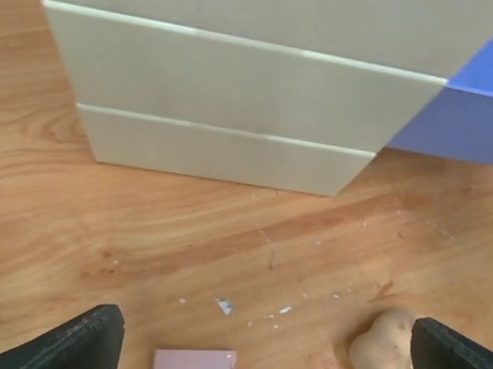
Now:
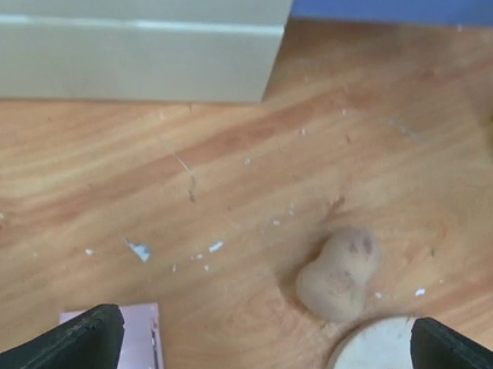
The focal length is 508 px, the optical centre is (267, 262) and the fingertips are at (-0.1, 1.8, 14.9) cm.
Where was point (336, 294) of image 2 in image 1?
[386, 362]
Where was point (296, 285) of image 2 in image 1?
[349, 350]
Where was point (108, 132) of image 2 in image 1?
[209, 204]
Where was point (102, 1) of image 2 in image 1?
[250, 121]
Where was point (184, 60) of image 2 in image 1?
[290, 162]
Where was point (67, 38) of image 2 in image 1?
[209, 137]
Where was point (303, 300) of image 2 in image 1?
[354, 364]
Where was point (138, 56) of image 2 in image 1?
[256, 155]
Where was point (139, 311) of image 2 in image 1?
[218, 356]
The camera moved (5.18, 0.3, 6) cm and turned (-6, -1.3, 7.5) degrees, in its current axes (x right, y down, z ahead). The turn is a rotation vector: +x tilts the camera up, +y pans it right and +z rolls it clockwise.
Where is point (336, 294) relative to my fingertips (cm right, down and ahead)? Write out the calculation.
Match in image 1: (386, 362)
Lens distortion: small
Without the rotation = (386, 362) rotated by (6, 1.3, -7.5) degrees = (405, 291)
Parallax in x = 405 − 336 = 69 px
Pixels from centre = 405 − 267 = 138 px
Depth = (focal length × move right − pixels from centre × move ahead) ÷ parallax = (508 × 5.18 − 138 × 6) ÷ 69 = (2631.44 − 828) ÷ 69 = 1803.44 ÷ 69 = 26.1 cm
Right of the camera = (x − centre x) × depth ÷ focal length = (336 − 267) × 26.1 ÷ 508 = 3.5 cm
Down from the camera = (y − centre y) × depth ÷ focal length = (294 − 262) × 26.1 ÷ 508 = 1.6 cm
From the fingertips = (right, down, depth) − fingertips = (3.5, 1.6, 26.1) − (-0.1, 1.8, 14.9) = (3.6, -0.2, 11.2) cm
Between the fingers? no
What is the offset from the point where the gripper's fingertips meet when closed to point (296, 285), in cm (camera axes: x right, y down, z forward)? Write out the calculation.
Match in image 1: (349, 350)
Lens distortion: small
Without the rotation = (349, 350) rotated by (6, 1.3, -7.5) degrees = (367, 284)
Parallax in x = 367 − 296 = 71 px
Pixels from centre = 367 − 267 = 100 px
Depth = (focal length × move right − pixels from centre × move ahead) ÷ parallax = (508 × 5.18 − 100 × 6) ÷ 71 = (2631.44 − 600) ÷ 71 = 2031.44 ÷ 71 = 28.6 cm
Right of the camera = (x − centre x) × depth ÷ focal length = (296 − 267) × 28.6 ÷ 508 = 1.6 cm
Down from the camera = (y − centre y) × depth ÷ focal length = (285 − 262) × 28.6 ÷ 508 = 1.3 cm
From the fingertips = (right, down, depth) − fingertips = (1.6, 1.3, 28.6) − (-0.1, 1.8, 14.9) = (1.7, -0.5, 13.7) cm
Between the fingers? no
